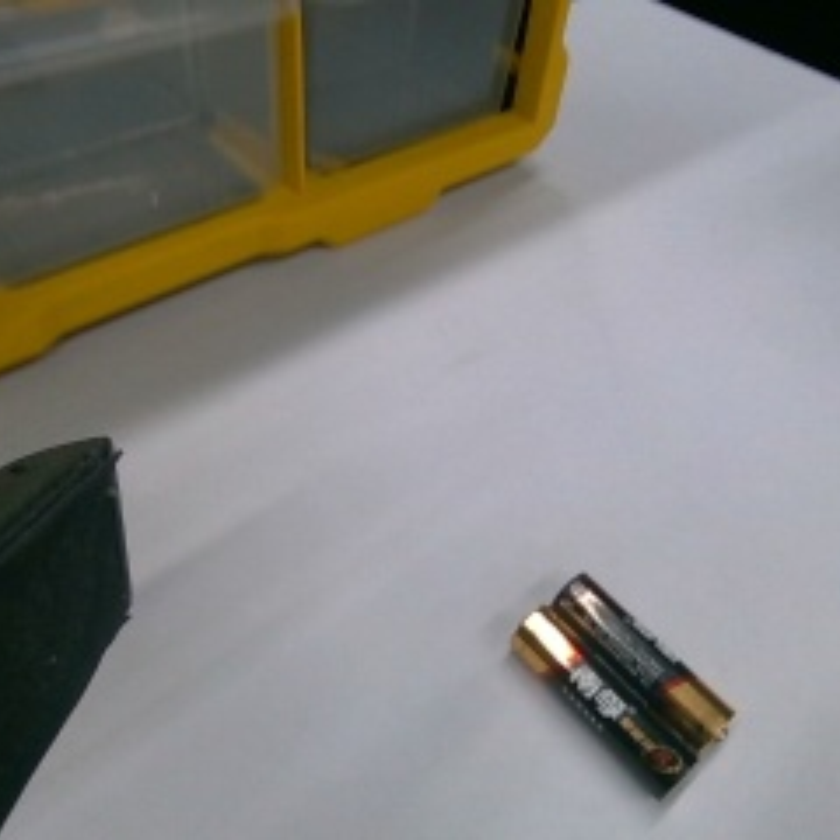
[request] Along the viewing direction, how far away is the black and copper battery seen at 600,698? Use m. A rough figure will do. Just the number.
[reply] 0.18
